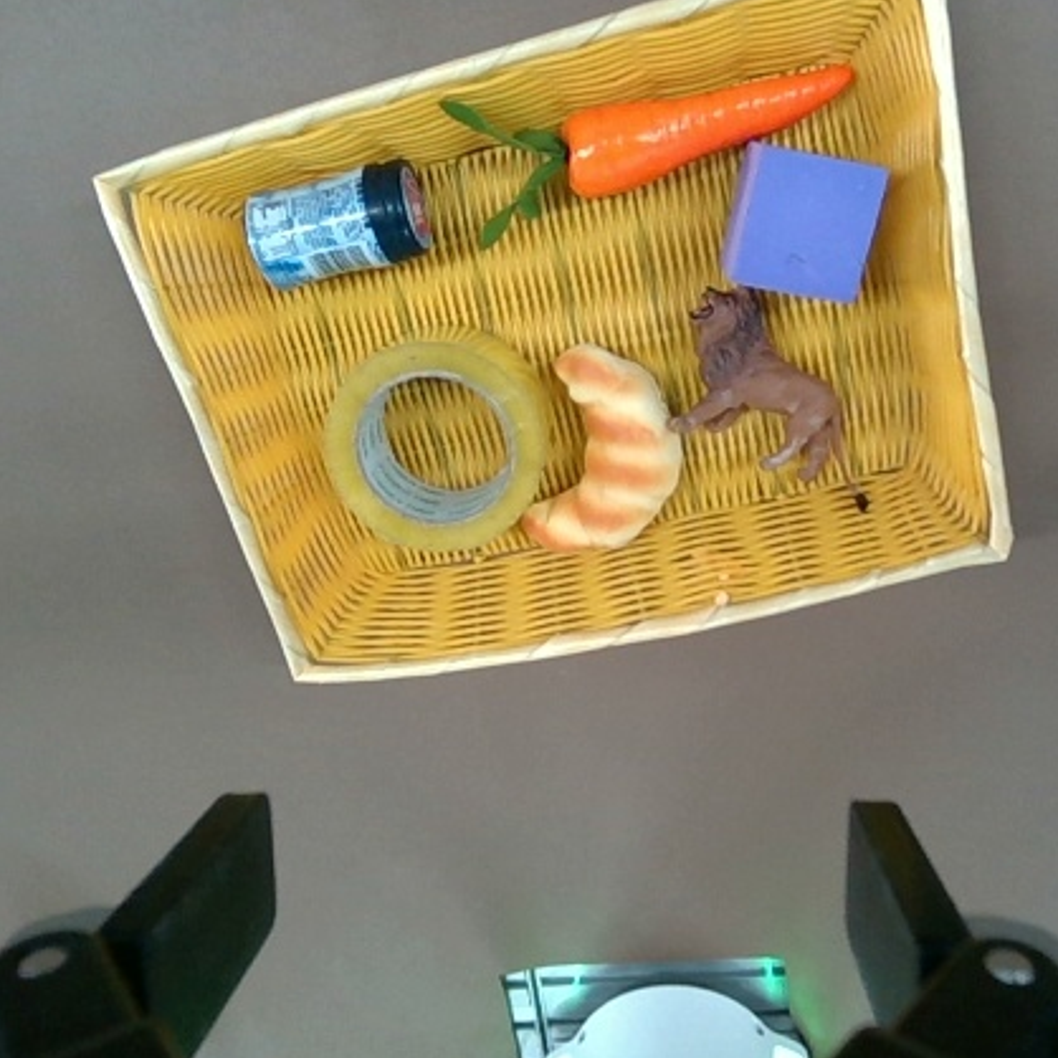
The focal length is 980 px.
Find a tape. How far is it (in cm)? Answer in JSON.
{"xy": [411, 512], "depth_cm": 50.9}
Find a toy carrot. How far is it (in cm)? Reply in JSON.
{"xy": [613, 148], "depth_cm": 45.6}
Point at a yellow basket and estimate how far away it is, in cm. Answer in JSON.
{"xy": [747, 540], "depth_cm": 53.0}
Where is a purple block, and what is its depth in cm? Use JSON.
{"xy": [806, 211], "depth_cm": 44.1}
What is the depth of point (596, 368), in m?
0.50
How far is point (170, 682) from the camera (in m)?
0.61
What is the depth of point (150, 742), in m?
0.62
